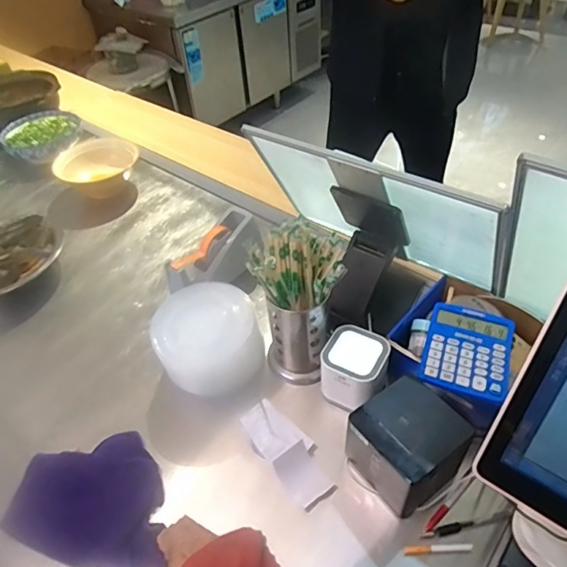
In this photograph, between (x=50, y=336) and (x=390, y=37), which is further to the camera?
(x=390, y=37)

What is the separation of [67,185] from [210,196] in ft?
1.183

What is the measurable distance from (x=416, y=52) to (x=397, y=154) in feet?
1.390

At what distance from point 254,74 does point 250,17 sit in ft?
0.984

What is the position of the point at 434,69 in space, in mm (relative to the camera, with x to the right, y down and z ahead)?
(427, -604, 1358)

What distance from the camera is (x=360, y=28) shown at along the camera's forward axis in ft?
4.358

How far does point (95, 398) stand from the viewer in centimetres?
80.2

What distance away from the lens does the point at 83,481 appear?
2.231 ft

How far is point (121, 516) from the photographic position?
64.2 centimetres

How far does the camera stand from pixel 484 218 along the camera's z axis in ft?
1.991

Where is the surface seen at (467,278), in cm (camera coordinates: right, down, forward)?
(31.3, -0.9, 81.6)

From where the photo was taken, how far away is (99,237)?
1.093m

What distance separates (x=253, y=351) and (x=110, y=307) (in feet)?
1.079

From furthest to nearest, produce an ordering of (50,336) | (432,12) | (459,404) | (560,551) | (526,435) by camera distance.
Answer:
(432,12) → (50,336) → (459,404) → (560,551) → (526,435)

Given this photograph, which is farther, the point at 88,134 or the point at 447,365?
the point at 88,134

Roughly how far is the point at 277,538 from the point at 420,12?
1.248 meters

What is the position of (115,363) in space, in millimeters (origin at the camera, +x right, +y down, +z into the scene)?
(-296, 141, 845)

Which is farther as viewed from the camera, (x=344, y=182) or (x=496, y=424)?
(x=344, y=182)

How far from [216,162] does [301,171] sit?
0.695 m

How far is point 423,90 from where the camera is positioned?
1.412 metres

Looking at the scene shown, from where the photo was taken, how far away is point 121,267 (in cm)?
101.6

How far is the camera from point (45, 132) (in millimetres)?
1301

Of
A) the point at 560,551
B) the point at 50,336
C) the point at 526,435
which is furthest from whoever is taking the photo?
the point at 50,336
